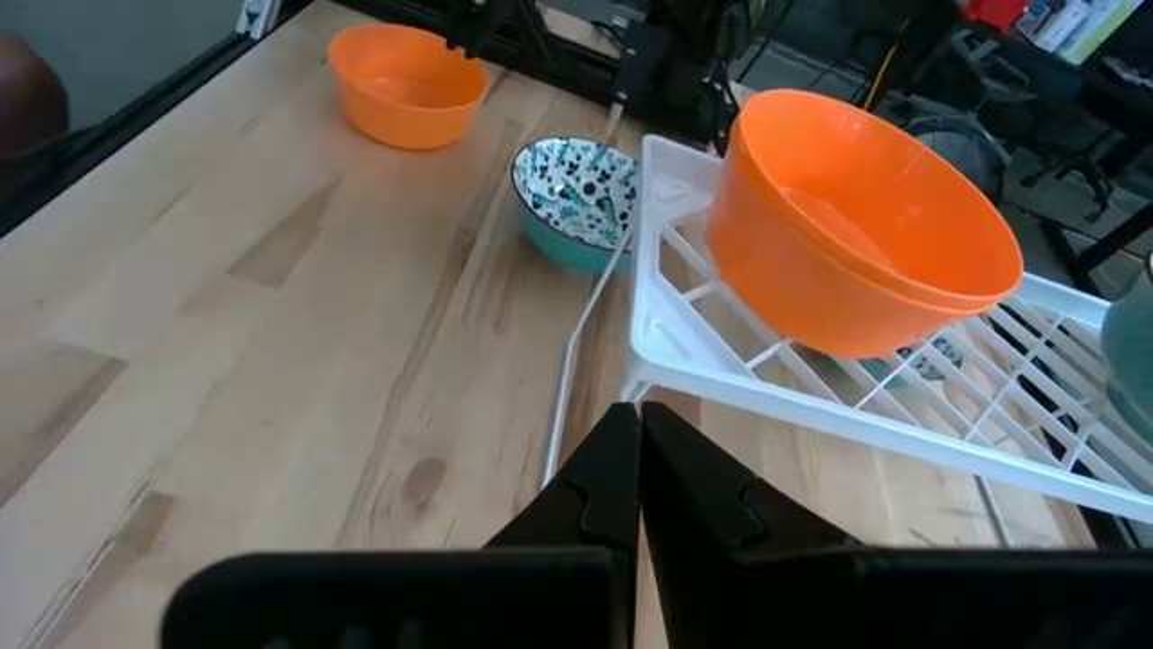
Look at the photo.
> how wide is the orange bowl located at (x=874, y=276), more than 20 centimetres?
Nope.
